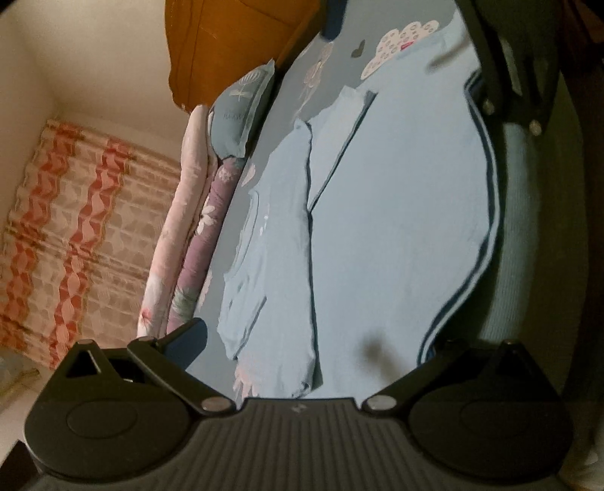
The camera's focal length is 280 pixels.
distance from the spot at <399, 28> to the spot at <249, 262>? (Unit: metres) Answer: I get 0.415 m.
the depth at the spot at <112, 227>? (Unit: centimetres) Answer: I'd estimate 215.8 cm.
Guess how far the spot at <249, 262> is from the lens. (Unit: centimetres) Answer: Looks like 46.1 cm.
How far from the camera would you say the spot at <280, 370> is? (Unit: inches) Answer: 9.5 in, roughly.
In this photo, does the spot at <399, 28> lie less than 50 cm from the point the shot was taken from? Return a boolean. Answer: True
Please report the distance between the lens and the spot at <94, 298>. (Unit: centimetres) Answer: Depth: 206.0 cm.
